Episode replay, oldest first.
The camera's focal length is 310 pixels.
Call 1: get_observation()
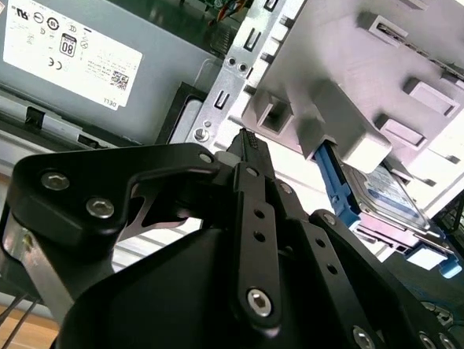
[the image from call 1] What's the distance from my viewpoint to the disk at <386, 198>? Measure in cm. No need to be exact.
Relative to the camera, the disk at <386, 198> sits at a depth of 28 centimeters.

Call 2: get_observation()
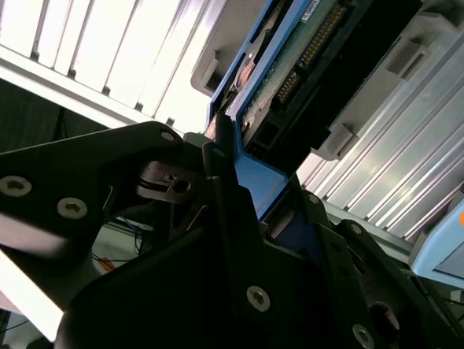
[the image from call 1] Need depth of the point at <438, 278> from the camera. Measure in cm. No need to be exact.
The range from the camera to the point at <438, 278> is 170 centimeters.

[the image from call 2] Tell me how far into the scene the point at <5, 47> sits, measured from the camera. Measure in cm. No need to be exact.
The point at <5, 47> is at a depth of 32 centimeters.

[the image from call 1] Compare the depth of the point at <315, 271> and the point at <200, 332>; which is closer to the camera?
Between the point at <315, 271> and the point at <200, 332>, the one that comes first in depth is the point at <200, 332>.

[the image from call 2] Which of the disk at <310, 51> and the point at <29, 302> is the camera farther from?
When the disk at <310, 51> and the point at <29, 302> are compared by camera distance, the farther is the disk at <310, 51>.

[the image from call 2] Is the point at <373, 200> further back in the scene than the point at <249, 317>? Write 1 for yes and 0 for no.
1

